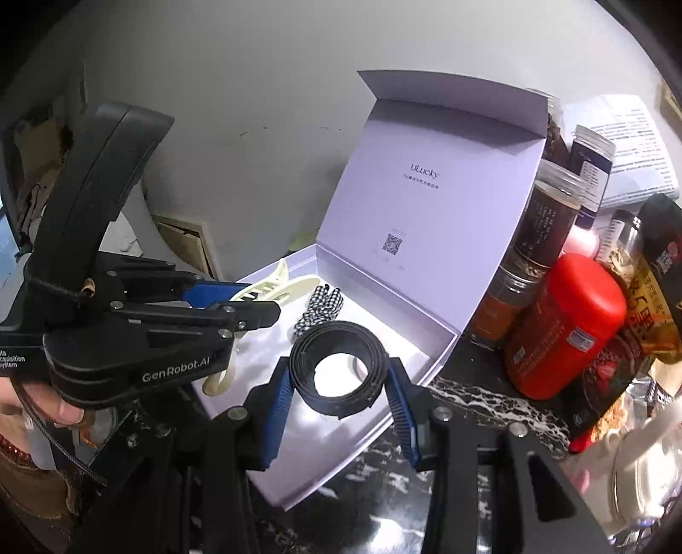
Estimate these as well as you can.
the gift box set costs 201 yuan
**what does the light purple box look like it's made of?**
cardboard

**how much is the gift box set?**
201 yuan

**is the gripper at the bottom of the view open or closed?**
open, around a black coil

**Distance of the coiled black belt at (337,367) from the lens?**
27.6 cm

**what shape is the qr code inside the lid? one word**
square

